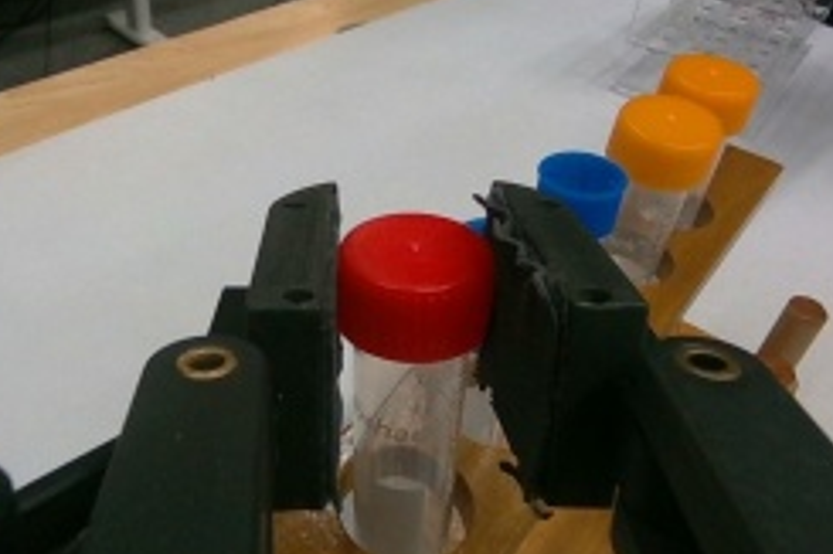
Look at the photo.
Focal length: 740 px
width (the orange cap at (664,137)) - 0.019 m
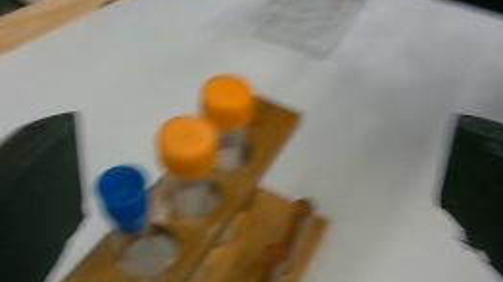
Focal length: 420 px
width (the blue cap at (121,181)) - 0.012 m
